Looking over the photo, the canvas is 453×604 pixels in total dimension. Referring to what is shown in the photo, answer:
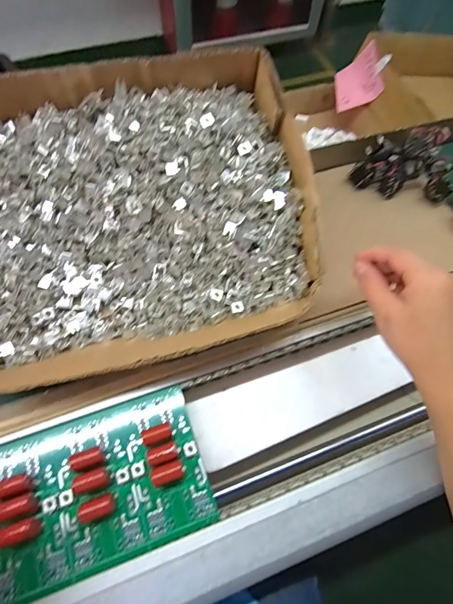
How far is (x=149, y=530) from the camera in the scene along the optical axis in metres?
0.298

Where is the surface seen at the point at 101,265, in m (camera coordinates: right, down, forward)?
(-0.126, -0.036, 0.353)

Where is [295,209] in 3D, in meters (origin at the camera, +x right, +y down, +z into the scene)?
(0.070, -0.094, 0.357)

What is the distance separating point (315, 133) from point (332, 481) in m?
0.582

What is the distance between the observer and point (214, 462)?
371 mm

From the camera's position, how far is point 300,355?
412mm

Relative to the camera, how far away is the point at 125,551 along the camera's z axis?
29.1cm

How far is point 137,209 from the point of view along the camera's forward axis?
33.0 centimetres

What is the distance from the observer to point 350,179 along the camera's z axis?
461mm

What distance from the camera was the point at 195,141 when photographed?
33.8cm

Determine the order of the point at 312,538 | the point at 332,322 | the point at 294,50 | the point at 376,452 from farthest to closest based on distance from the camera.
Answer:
1. the point at 294,50
2. the point at 332,322
3. the point at 376,452
4. the point at 312,538

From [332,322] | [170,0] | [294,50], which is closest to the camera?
[332,322]

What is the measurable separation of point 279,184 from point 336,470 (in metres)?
0.281

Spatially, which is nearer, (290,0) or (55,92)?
(55,92)

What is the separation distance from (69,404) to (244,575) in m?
0.207

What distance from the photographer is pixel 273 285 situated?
35.1 centimetres

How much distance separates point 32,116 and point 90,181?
0.305 feet

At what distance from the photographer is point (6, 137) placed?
0.344m

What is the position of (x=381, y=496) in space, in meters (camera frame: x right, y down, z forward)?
(0.135, 0.170, 0.307)

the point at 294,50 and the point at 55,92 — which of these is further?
the point at 294,50

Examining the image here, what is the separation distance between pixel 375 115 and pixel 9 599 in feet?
2.600

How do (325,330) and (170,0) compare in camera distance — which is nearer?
(325,330)

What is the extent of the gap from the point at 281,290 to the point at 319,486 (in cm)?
18.1
